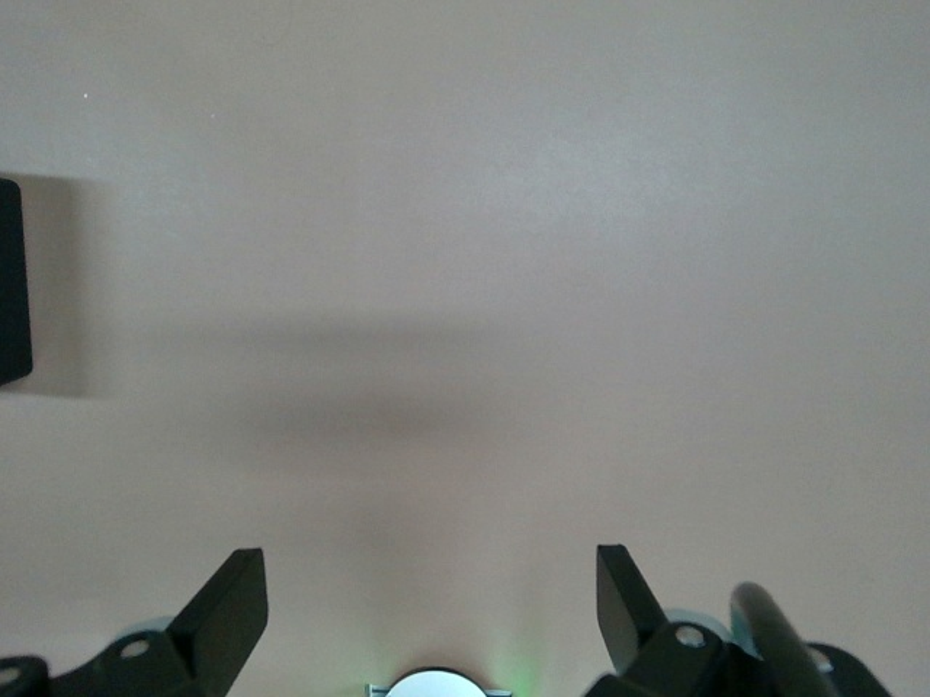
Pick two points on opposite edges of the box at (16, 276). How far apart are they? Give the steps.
Actual size ≈ 21.8 cm
Opposite edges: (16, 183), (16, 379)
Apparent size = 379 - 183 = 196 px
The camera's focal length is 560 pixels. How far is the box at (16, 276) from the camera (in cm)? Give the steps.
Depth = focal length · actual size / apparent size = 560 · 21.8 / 196 = 62.3 cm
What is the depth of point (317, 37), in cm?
57.6
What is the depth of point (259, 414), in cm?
66.3
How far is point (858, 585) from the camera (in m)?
0.67
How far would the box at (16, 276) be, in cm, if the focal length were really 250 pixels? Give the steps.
Depth = focal length · actual size / apparent size = 250 · 21.8 / 196 = 27.8 cm
